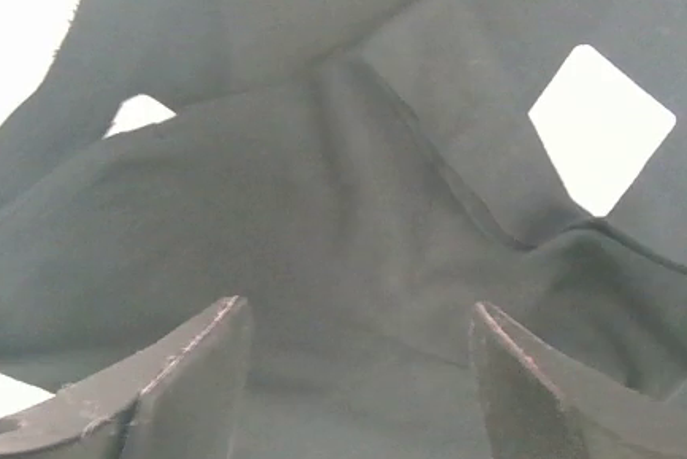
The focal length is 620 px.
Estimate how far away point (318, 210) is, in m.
0.24
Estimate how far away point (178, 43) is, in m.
0.22
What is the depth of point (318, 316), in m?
0.24
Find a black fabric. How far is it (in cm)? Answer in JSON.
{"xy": [353, 24], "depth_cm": 22.9}
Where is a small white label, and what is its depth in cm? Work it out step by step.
Location: (600, 127)
Endpoints: (544, 92), (640, 170)
Span in pixels = sqrt((640 - 544)^2 + (170 - 92)^2) = 124 px
Real span ≈ 5.2 cm
Depth = focal length * real span / span in pixels = 620 * 5.2 / 124 = 26.0 cm
